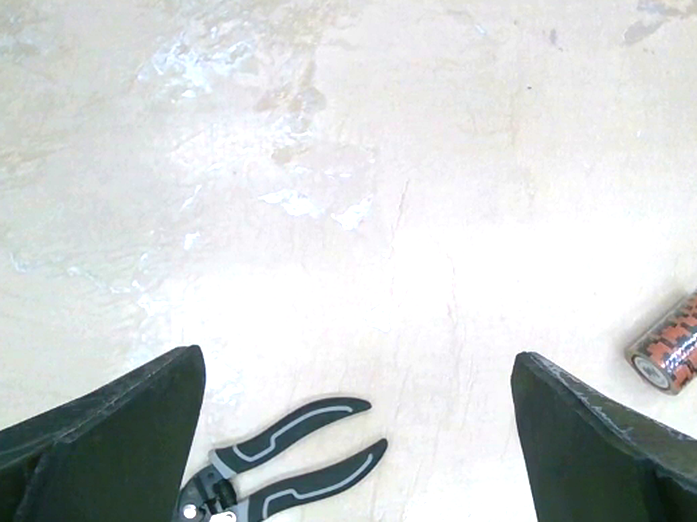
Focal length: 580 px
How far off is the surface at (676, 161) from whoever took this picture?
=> 39.7cm.
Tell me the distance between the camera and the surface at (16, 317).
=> 38.2cm.
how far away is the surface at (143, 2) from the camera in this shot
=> 40.4cm.
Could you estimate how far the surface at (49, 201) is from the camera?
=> 39.0cm.
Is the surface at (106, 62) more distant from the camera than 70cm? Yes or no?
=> No.
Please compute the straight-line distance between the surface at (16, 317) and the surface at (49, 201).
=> 7.7cm.
